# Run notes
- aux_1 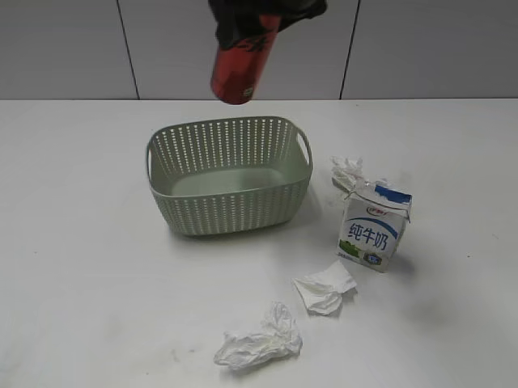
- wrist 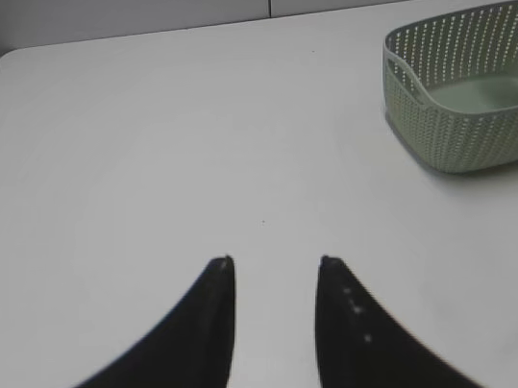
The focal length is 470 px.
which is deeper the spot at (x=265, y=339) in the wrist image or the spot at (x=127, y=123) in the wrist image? spot at (x=127, y=123) in the wrist image
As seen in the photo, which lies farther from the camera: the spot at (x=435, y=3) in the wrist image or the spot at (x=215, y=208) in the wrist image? spot at (x=435, y=3) in the wrist image
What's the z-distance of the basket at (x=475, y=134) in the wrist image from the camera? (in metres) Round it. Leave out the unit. 0.39
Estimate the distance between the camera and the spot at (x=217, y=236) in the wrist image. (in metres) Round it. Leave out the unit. 0.41
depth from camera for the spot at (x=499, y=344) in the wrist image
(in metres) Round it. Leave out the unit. 0.34
